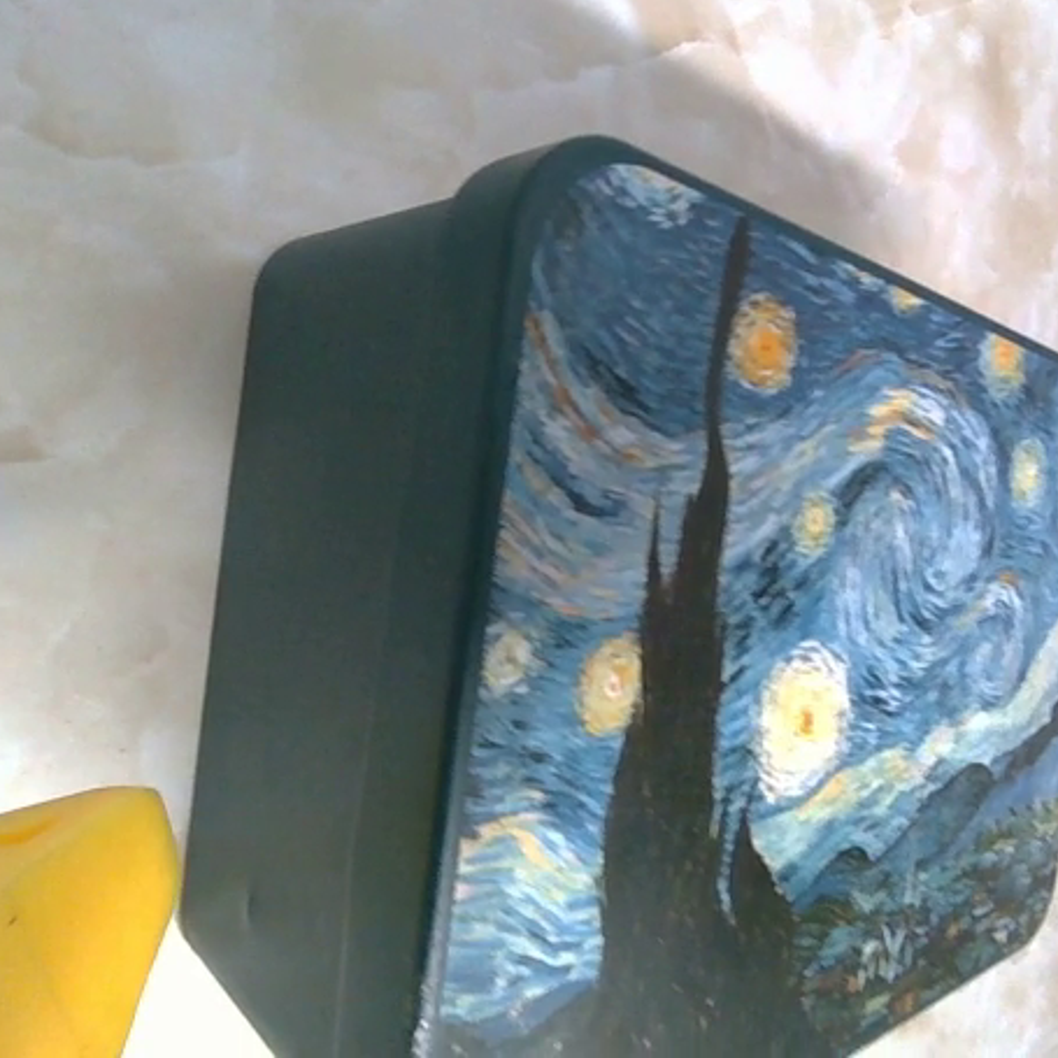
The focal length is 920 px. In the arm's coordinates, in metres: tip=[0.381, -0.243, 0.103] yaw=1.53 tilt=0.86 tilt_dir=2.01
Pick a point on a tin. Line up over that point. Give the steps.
Tin: pixel (684, 617)
Where the gripper would land: (555, 807)
Gap right in the picture ≈ 0.019 m
Gap up in the picture ≈ 0.019 m
Picture right, in the arm's axes = (cos(yaw), sin(yaw)) = (cos(1.53), sin(1.53)) = (0.041, 0.999)
Picture up, in the arm's axes = (-sin(yaw), cos(yaw)) = (-0.999, 0.041)
Move = gap right · picture right + gap up · picture up = 0.019 · (0.041, 0.999) + 0.019 · (-0.999, 0.041) = (-0.018, 0.020) m
Goal = tip + move = (0.381, -0.243) + (-0.018, 0.020) = (0.363, -0.223) m
Length of the move = √((-0.018)² + 0.020²) = 0.027 m
Already lined up (within 0.02 m)? 0.027 ≥ 0.02, so no
